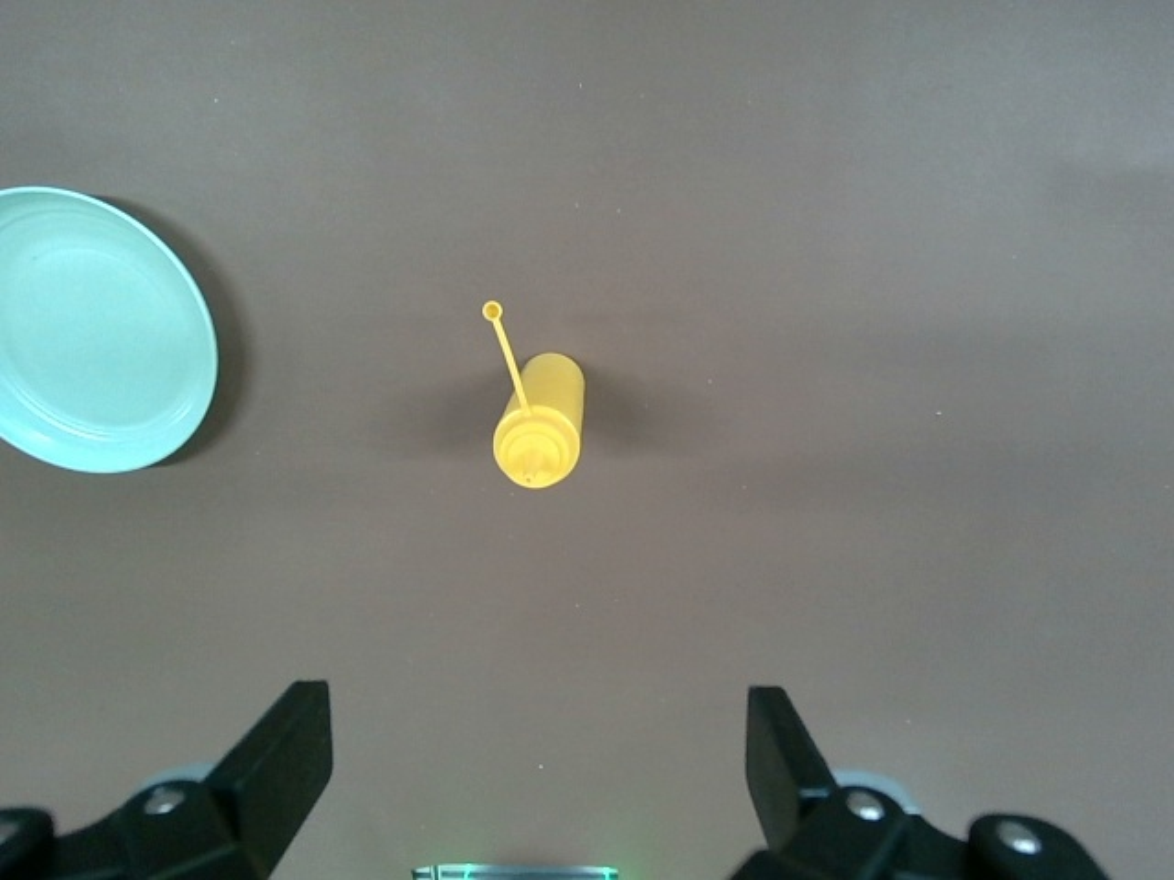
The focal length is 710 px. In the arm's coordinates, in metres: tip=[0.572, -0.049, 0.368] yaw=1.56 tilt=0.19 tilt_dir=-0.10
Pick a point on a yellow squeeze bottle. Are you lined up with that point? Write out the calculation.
Yellow squeeze bottle: at (536, 439)
Spot straight below the gripper: (574, 423)
Gap right in the image ≈ -0.019 m
Gap up in the image ≈ -0.002 m
Image right, in the arm's axes = (cos(yaw), sin(yaw)) = (cos(1.56), sin(1.56)) = (0.011, 1.000)
Image up, in the arm's axes = (-sin(yaw), cos(yaw)) = (-1.000, 0.011)
Move = gap right × image right + gap up × image up = -0.019 × (0.011, 1.000) + (-0.002) × (-1.000, 0.011) = (0.002, -0.019) m
Target = tip + move = (0.572, -0.049) + (0.002, -0.019) = (0.574, -0.068) m
Distance to move = √(0.002² + (-0.019)²) = 0.019 m
Lined up (within 0.02 m)? 0.019 < 0.02, so yes
